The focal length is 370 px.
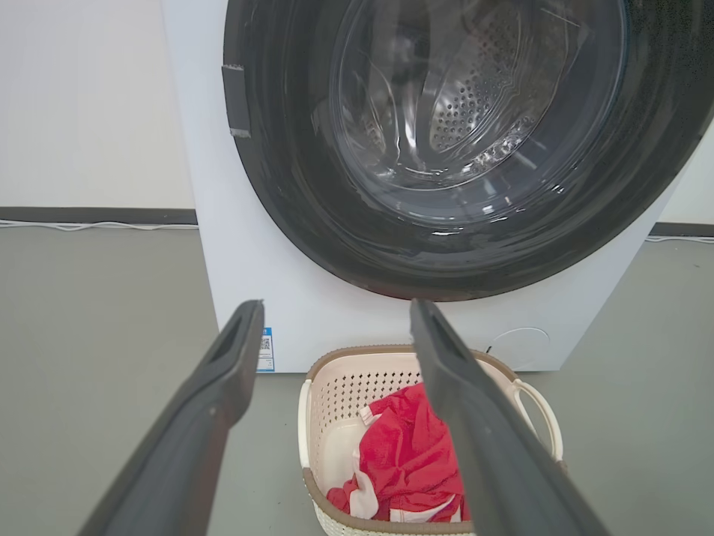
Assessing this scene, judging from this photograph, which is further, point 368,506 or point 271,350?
point 271,350

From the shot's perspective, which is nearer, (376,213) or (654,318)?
(376,213)

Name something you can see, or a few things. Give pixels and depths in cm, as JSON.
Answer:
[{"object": "basket", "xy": [336, 388], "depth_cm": 55.4}]

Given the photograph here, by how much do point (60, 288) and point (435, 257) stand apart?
0.88 metres

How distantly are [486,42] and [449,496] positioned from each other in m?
0.53

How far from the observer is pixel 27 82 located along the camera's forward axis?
2.900ft

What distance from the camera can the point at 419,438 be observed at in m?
0.51

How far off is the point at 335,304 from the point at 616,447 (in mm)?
531

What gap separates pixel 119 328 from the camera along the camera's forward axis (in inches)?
29.15

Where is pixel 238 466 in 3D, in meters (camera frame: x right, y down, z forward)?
(-0.176, 0.295, 0.527)

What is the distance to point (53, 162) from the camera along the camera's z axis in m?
1.00

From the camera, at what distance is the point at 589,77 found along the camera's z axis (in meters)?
0.42

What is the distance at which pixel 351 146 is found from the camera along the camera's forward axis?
429 millimetres

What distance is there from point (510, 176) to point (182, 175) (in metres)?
0.91

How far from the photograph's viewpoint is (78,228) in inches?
41.57

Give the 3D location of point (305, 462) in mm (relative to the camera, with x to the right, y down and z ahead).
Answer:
(-56, 210, 388)

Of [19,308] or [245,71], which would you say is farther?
[19,308]

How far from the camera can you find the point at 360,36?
370mm
